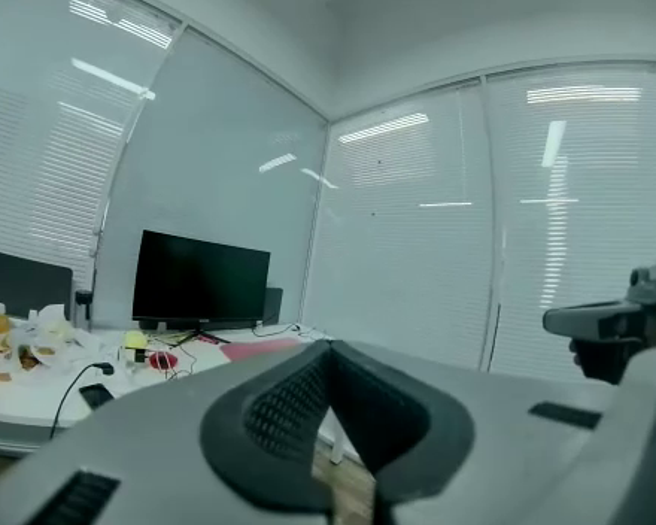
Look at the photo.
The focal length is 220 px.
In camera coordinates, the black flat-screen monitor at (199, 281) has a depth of 92 centimeters.
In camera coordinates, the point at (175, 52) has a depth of 73 centimeters.
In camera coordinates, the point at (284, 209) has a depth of 142 centimeters.
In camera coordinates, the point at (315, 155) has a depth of 158 centimeters.
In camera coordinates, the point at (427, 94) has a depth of 114 centimeters.
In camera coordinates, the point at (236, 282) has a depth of 105 centimeters.
